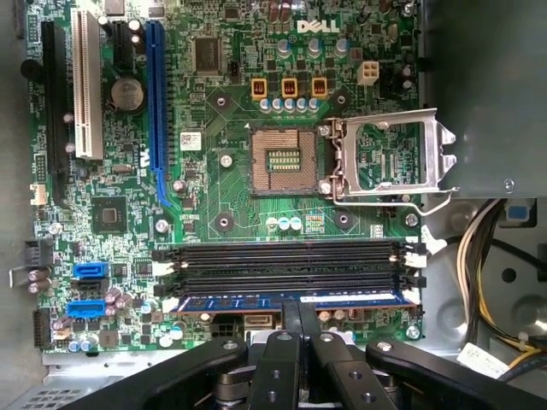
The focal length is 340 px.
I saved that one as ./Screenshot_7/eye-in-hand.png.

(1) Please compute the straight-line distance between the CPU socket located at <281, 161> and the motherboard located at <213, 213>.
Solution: approximately 2.1 inches
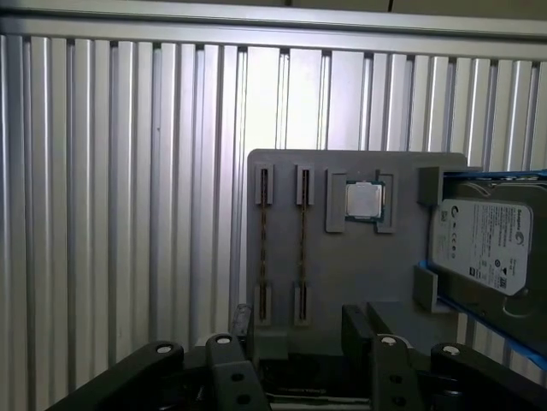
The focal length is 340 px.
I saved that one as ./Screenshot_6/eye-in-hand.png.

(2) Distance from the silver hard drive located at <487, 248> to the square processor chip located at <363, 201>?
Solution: approximately 4.1 inches
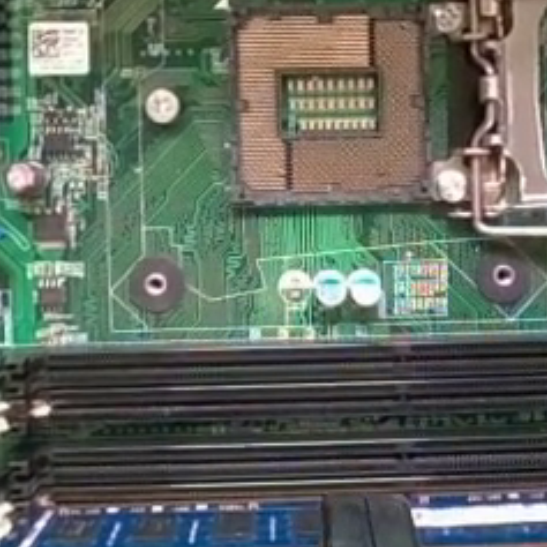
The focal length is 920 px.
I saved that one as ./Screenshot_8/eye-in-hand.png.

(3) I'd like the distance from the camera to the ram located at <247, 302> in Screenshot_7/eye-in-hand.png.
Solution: approximately 7.8 inches
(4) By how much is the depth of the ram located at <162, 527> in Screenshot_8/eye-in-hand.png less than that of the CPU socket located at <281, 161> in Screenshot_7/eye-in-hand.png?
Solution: 1.4 inches
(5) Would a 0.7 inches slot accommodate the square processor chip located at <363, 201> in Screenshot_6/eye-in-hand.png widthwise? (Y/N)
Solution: N
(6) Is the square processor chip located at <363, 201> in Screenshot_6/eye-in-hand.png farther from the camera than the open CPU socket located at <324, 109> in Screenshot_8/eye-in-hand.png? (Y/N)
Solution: Y
